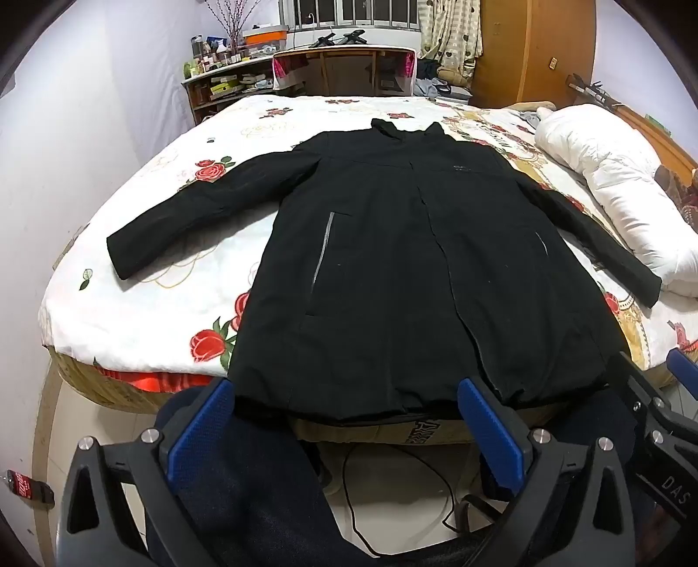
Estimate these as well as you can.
From where this photo was taken, how far away is the long black jacket at [392, 261]? A rough figure will do. Don't use digits.

thirty-two centimetres

What's the range from the camera to the bed at [144, 284]? A rough figure will do. Don't use digits.

thirty-four centimetres

Camera distance of the surface at [160, 319]? A rough figure will do. Don't use digits.

thirty-one centimetres

